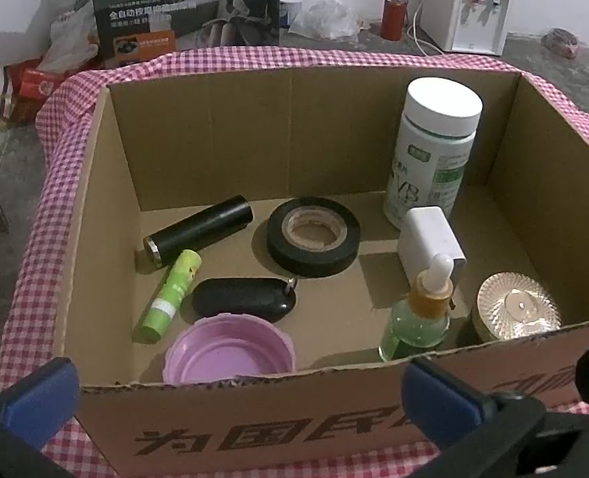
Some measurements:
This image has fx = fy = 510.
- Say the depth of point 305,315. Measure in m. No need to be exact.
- roughly 0.33m
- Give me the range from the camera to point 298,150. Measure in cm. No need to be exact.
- roughly 38cm
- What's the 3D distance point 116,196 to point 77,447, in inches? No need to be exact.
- roughly 6in
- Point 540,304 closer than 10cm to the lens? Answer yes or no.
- no
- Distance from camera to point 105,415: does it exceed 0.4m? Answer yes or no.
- no
